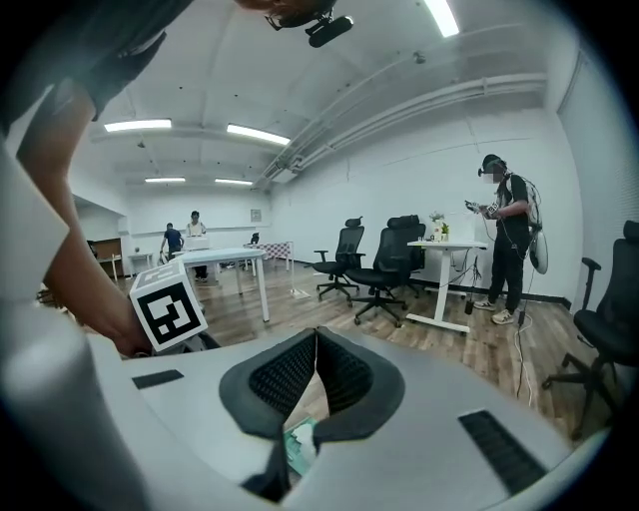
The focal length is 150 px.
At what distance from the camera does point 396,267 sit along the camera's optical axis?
1409 mm

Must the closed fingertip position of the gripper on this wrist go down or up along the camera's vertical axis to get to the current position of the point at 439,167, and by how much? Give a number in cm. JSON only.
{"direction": "up", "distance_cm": 137.2}

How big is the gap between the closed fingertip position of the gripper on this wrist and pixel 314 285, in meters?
2.51

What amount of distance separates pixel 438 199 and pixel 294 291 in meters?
2.56

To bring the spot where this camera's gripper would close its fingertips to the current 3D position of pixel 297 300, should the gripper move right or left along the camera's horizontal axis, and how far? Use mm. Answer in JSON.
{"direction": "left", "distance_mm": 266}

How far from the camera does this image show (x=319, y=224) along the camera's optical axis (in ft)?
13.03

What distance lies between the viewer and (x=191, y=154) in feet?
9.79

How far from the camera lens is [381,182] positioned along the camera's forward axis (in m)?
2.51

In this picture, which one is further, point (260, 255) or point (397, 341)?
point (260, 255)

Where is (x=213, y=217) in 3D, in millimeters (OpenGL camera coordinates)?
(-3797, 1370, -4800)

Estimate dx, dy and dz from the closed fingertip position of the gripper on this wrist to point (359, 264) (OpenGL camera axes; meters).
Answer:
(0.512, -0.071, -1.639)

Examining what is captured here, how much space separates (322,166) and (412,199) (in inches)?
98.42

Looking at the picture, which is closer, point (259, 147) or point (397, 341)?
point (397, 341)

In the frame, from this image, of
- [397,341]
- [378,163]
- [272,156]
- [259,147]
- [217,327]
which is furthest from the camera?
[272,156]

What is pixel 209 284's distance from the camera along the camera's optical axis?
2.77m

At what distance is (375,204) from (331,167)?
1.60 metres

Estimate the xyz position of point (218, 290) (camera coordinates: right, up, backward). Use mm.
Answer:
(-1790, -659, -2408)

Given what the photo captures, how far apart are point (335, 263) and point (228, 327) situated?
1.60 metres

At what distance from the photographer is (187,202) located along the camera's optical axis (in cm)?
415.8

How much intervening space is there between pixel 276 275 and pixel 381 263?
2.40 metres

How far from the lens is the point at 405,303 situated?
4.886 feet

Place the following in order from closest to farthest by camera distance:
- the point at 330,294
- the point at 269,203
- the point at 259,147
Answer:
1. the point at 330,294
2. the point at 259,147
3. the point at 269,203

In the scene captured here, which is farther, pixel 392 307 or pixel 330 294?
pixel 330 294

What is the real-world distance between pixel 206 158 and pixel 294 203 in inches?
120.27

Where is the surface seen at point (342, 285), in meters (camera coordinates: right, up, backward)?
(0.370, -0.454, -2.132)

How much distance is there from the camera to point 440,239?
1164 millimetres

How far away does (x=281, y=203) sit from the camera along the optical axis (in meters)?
5.50
